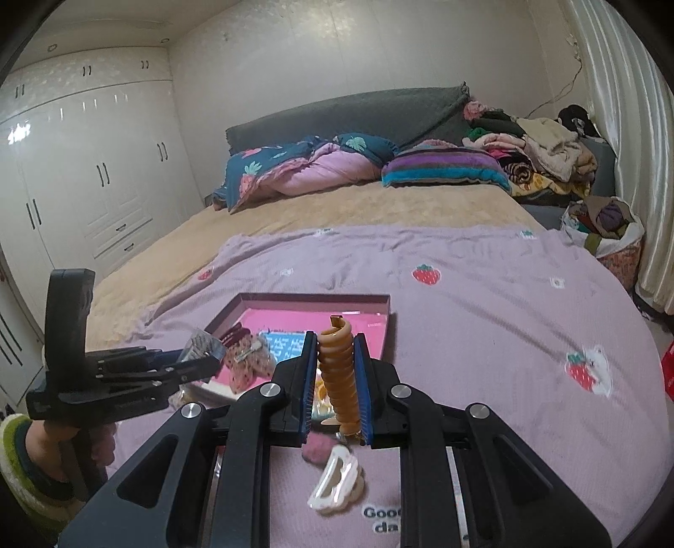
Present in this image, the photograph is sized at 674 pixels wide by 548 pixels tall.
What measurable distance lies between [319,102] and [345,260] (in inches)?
76.96

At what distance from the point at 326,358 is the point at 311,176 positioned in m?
1.32

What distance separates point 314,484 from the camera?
0.679 feet

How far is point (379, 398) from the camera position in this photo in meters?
0.07

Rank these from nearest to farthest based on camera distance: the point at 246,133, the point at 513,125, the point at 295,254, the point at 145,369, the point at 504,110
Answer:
the point at 145,369 → the point at 295,254 → the point at 513,125 → the point at 504,110 → the point at 246,133

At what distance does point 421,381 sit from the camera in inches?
11.54

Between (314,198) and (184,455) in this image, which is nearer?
(184,455)

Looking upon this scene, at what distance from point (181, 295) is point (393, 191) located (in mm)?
936

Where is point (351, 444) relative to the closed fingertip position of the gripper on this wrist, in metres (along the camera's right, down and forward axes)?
(0.018, 0.148, 0.114)

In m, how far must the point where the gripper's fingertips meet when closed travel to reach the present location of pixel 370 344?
0.26

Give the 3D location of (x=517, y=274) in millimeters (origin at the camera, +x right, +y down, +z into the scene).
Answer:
(357, -5, 418)

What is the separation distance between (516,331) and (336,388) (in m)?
0.34

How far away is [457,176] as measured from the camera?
1.02 meters

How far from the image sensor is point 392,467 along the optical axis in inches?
8.23

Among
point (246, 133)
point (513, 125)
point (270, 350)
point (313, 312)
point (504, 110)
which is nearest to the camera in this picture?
point (270, 350)

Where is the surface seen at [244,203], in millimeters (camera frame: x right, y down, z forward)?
(-527, -430, 1414)

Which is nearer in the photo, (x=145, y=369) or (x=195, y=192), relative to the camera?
(x=145, y=369)

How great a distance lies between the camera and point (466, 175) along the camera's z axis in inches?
39.71

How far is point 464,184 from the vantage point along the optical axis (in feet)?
3.37

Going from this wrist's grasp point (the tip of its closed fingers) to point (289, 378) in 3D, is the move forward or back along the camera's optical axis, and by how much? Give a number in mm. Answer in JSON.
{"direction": "back", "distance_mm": 45}

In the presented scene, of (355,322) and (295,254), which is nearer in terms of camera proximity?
(355,322)

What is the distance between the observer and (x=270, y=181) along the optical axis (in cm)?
130.7

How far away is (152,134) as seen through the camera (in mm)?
1913

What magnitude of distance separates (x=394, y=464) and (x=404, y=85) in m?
2.32

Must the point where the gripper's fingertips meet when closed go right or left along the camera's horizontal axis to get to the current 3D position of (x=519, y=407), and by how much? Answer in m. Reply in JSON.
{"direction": "right", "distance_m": 0.214}

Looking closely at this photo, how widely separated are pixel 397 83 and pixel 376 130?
50.1 centimetres

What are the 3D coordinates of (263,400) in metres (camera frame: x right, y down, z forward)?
(-0.022, 0.037, 0.070)
